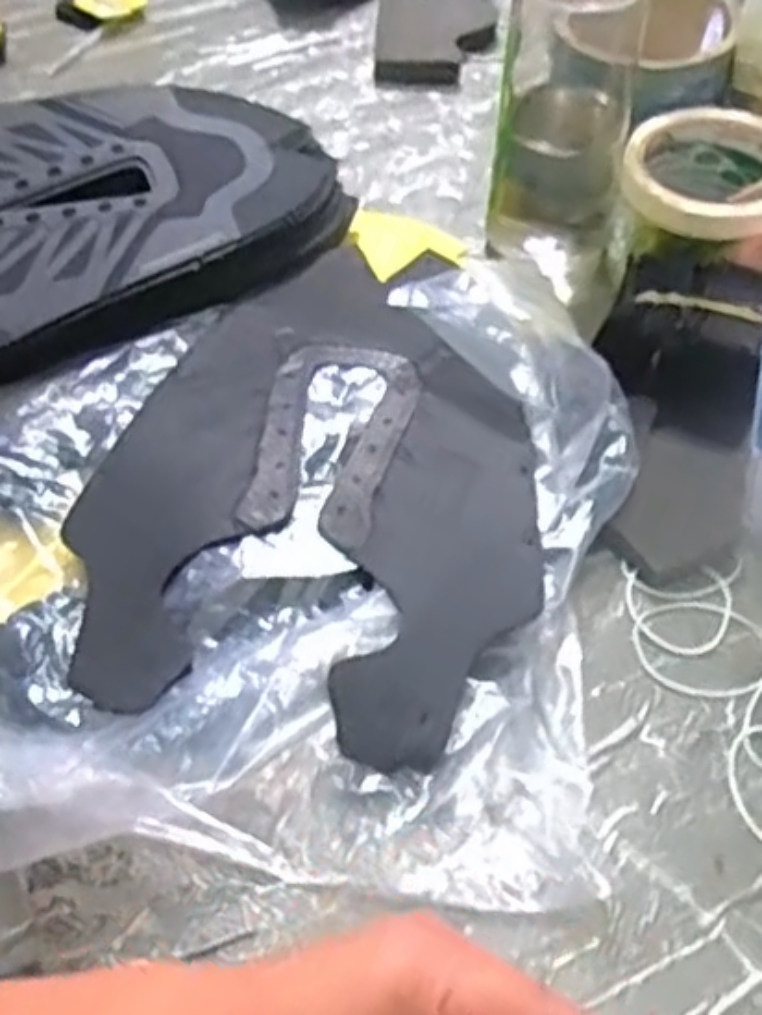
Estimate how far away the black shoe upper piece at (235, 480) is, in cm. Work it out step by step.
Opposite edges: (351, 246), (351, 759)
Actual size: about 25.0 cm
Apparent size = 759 - 246 = 513 px
Focal length: about 1070 px
Distance from the camera = focal length * actual size / apparent size = 1070 * 25.0 / 513 = 52.1 cm
